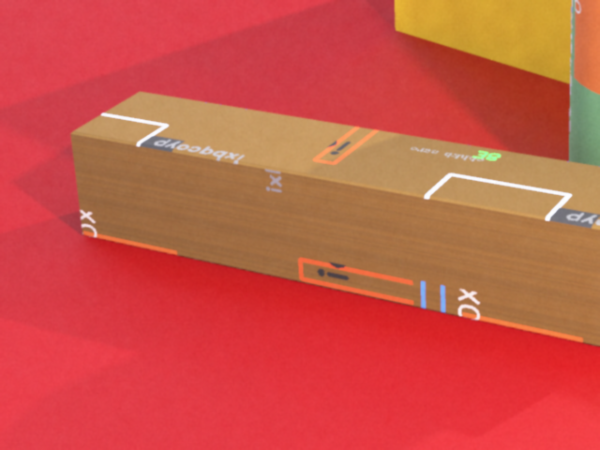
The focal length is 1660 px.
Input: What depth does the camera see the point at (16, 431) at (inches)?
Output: ~18 in
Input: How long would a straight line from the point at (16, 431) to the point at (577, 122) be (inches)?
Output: ~8 in
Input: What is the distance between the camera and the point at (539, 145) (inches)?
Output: ~25 in
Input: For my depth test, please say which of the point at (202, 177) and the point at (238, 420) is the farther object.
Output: The point at (202, 177)
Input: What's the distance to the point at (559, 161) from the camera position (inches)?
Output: ~20 in
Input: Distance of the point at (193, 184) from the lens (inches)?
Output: ~21 in
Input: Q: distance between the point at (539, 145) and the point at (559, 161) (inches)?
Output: ~4 in
